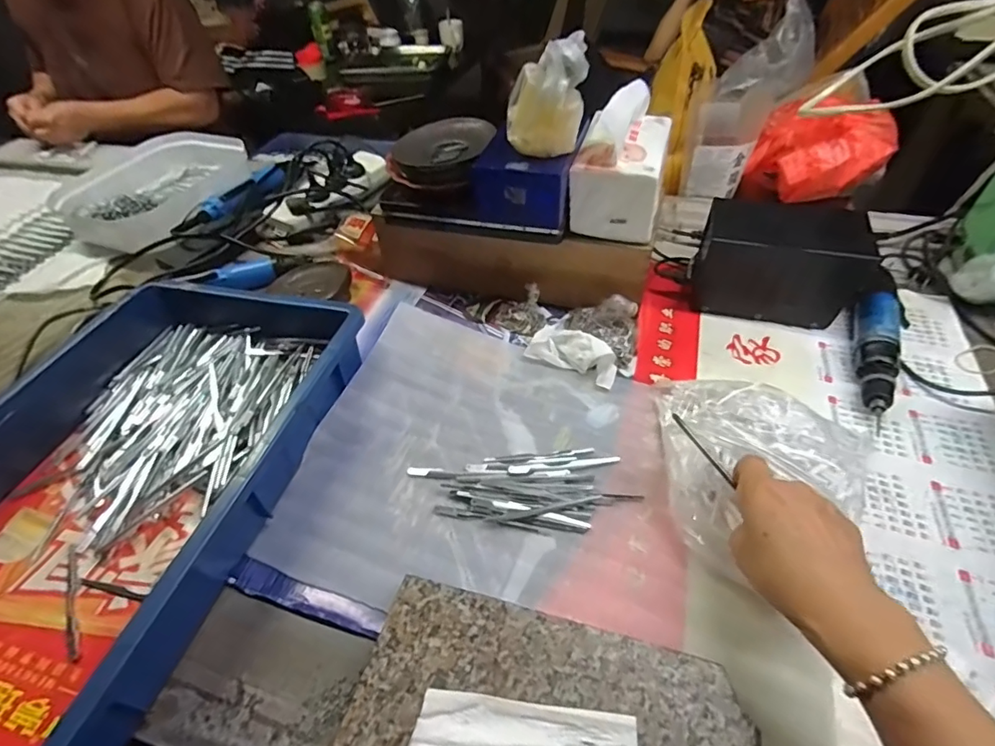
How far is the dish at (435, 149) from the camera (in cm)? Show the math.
Edge pixels: (386, 158), (484, 150)
True span: about 11.2 cm
Span in pixels = sqrt((484 - 386)^2 + (158 - 150)^2) = 98 px
Focal length: about 500 px
Distance from the camera = focal length * true span / span in pixels = 500 * 11.2 / 98 = 57.1 cm
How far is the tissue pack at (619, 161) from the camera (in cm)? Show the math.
Edge pixels: (637, 79), (611, 241)
True span: about 17.7 cm
Span in pixels = sqrt((637 - 611)^2 + (241 - 79)^2) = 164 px
Distance from the camera = focal length * true span / span in pixels = 500 * 17.7 / 164 = 54.0 cm
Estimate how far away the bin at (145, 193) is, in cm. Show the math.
Edge pixels: (74, 233), (242, 144)
True span: about 31.5 cm
Span in pixels = sqrt((242 - 74)^2 + (233 - 144)^2) = 190 px
Distance from the camera = focal length * true span / span in pixels = 500 * 31.5 / 190 = 82.9 cm
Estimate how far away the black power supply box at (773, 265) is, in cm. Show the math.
Edge pixels: (693, 262), (880, 261)
True span: about 21.2 cm
Span in pixels = sqrt((880 - 693)^2 + (262 - 261)^2) = 187 px
Distance from the camera = focal length * true span / span in pixels = 500 * 21.2 / 187 = 56.7 cm
